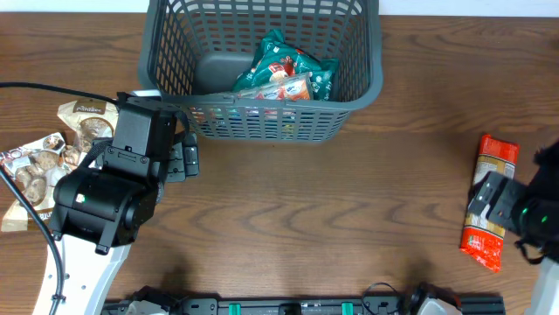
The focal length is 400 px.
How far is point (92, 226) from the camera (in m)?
0.378
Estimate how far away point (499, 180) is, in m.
0.564
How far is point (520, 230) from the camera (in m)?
0.522
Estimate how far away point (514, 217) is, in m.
0.526
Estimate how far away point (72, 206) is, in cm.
38.1
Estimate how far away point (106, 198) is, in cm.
38.1
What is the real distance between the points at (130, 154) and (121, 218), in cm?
7.8
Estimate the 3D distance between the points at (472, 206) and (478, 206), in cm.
0.7
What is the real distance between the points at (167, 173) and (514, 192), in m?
0.480
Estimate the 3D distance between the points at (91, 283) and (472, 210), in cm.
50.2
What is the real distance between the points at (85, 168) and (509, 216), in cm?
53.3
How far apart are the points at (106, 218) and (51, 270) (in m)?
0.071
